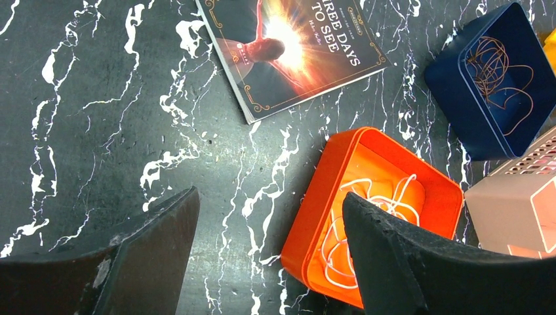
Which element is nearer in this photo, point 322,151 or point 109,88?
point 109,88

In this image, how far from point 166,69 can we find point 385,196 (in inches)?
12.32

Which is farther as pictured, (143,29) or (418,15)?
(418,15)

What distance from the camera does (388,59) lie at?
0.378 meters

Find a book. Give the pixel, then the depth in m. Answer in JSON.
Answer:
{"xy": [294, 52], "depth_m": 0.331}

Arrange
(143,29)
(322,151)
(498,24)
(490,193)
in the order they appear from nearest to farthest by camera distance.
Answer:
(143,29), (322,151), (490,193), (498,24)

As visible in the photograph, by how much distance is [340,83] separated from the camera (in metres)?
0.344

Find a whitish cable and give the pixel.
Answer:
(398, 203)

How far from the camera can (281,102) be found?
1.032 ft

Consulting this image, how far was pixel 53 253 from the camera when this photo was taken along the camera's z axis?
65mm

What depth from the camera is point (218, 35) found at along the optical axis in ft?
0.978

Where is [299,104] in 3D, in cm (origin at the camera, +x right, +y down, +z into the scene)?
(3.2, -6.8, 34.2)

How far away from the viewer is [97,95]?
0.262 meters

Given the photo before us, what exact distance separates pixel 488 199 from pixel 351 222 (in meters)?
0.406

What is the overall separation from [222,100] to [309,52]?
12.0cm

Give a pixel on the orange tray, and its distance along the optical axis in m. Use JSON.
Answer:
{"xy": [321, 190], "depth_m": 0.311}

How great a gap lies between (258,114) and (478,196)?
0.369 meters

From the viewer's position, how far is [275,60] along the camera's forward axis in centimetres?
32.1

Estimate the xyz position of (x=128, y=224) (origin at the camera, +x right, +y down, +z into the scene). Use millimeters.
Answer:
(-48, 22, 94)

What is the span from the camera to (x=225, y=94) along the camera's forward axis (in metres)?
0.309
